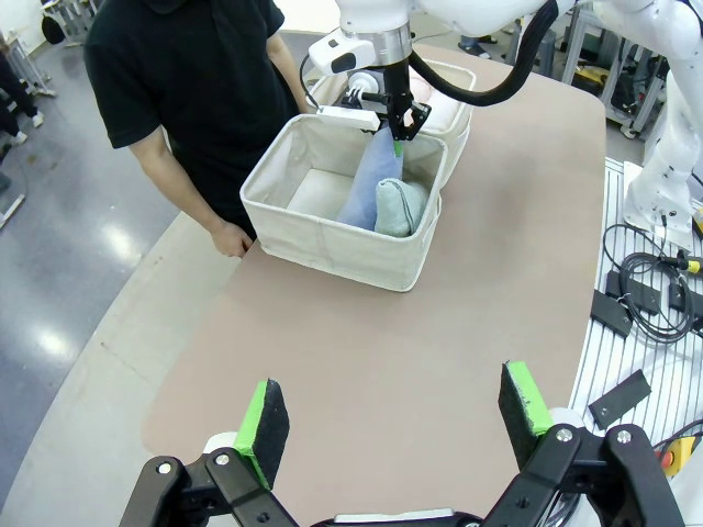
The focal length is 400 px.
Question: Would the surface at [240, 324] be more than 35cm from the camera in this shot? True or false?
Answer: True.

Question: Checking: how far is the surface at [664, 414] from my camera right now? [cm]
Answer: 59.9cm.

Question: Which one's nearer, the surface at [107, 439] or the surface at [48, 321]?
Answer: The surface at [107, 439].

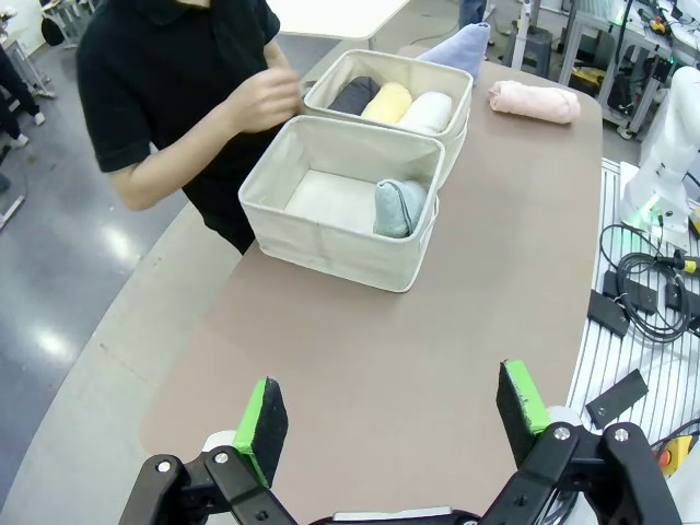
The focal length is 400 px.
Question: Would the surface at [501, 467] be more than 63cm from the camera in this shot? True or false?
Answer: False.

Question: Checking: how far is the surface at [604, 108] from my camera right now? [cm]
Answer: 196.0cm.

Question: Which one's nearer, the surface at [37, 357] or the surface at [278, 151]?
Answer: The surface at [278, 151].

